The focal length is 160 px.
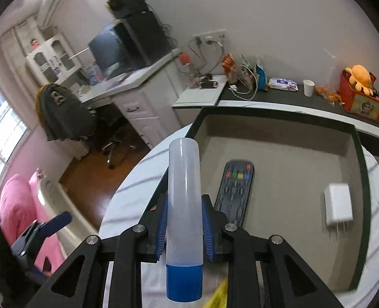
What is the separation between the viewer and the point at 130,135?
5.667 ft

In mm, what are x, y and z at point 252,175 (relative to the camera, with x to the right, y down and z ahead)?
(88, 28, 201)

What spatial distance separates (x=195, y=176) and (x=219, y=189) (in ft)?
0.332

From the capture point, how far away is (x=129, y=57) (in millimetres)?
797

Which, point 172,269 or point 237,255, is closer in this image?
point 237,255

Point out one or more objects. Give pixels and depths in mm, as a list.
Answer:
- remote (237, 191): 189 mm

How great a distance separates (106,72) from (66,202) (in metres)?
1.443

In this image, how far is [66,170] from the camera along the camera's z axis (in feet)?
6.146

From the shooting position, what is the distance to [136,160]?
1.426m

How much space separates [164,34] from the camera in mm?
835

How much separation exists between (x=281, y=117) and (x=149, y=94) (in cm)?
74.8

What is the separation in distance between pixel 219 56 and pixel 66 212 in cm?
111.9

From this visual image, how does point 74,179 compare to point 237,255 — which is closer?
point 237,255

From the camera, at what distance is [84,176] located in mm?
1584

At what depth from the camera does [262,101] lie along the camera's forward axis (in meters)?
0.768

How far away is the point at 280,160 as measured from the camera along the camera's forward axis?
208 millimetres

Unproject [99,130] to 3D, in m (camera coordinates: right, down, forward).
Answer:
(-0.767, -0.208, 1.174)

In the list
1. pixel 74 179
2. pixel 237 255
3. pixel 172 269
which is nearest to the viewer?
pixel 237 255
